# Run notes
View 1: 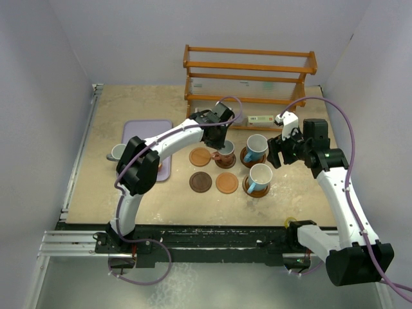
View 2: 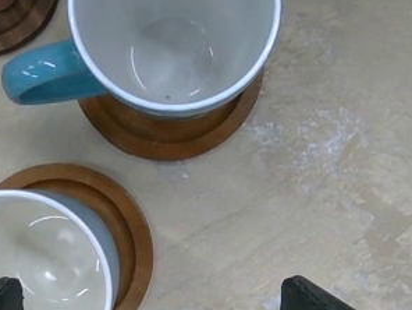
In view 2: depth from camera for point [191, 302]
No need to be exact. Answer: 324 millimetres.
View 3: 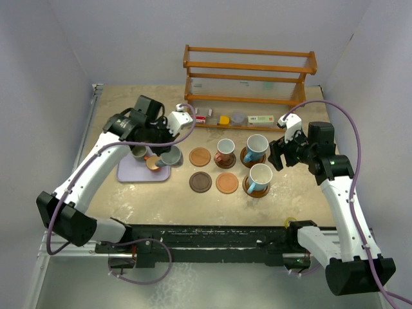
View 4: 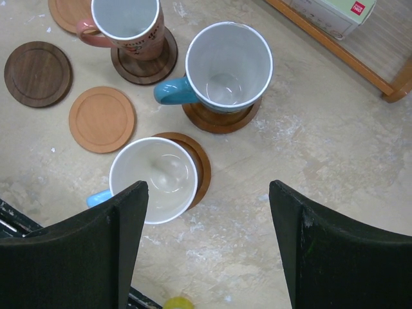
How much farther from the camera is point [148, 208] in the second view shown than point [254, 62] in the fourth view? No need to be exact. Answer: 55 millimetres.
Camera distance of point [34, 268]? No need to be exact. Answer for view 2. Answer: 308 millimetres.
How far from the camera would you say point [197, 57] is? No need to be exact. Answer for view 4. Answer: 257 millimetres.
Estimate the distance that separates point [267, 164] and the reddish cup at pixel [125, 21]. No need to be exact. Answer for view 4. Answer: 257 millimetres.
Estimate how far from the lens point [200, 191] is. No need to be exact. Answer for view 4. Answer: 340 millimetres.
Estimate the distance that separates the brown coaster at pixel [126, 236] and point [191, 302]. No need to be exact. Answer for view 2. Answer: 57 millimetres.
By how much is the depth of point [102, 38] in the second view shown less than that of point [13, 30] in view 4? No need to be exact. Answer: 87 millimetres.
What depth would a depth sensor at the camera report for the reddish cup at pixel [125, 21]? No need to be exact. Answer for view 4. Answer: 306 millimetres.
